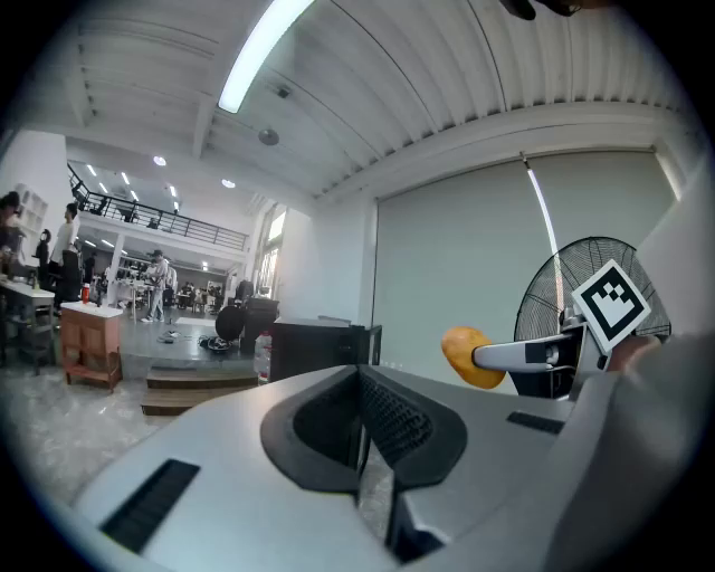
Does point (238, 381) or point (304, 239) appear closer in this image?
point (238, 381)

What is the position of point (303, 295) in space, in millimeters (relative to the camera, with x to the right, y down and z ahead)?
(-900, 189, 2761)

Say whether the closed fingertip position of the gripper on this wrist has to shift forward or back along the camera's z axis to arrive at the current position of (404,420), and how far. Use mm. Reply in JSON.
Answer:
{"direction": "back", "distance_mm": 43}

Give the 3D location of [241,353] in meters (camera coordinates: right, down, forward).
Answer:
(-1.832, 1.108, 2.279)

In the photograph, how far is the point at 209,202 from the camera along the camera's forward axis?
3.36m

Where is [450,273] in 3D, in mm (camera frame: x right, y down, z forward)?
(940, -112, 1563)

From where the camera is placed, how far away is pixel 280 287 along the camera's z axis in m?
3.40

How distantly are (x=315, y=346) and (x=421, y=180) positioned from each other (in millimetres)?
2203

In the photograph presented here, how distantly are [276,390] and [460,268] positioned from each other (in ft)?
5.88

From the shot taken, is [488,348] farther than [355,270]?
No

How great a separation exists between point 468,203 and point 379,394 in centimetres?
209.3

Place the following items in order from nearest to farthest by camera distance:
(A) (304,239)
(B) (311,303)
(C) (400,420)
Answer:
(C) (400,420)
(B) (311,303)
(A) (304,239)

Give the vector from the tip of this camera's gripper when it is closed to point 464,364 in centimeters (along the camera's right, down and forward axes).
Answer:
(11.6, 4.0, 5.5)

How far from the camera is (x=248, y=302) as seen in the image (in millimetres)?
2402

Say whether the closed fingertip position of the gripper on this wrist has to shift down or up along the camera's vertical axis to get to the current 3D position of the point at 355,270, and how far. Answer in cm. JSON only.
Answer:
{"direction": "up", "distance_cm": 21.9}

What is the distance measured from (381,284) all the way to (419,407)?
2.04 m

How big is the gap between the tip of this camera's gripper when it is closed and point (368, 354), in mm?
711

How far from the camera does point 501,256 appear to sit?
4.158ft

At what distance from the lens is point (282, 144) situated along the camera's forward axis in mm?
1705

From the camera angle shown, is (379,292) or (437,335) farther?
(379,292)

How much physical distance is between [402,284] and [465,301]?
698 mm

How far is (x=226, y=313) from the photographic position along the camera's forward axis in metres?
2.04

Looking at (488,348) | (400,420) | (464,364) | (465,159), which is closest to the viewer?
(400,420)

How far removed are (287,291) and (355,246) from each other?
1.79 meters

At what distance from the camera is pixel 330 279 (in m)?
2.37

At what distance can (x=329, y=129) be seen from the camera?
1527 millimetres

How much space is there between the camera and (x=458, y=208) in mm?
1601
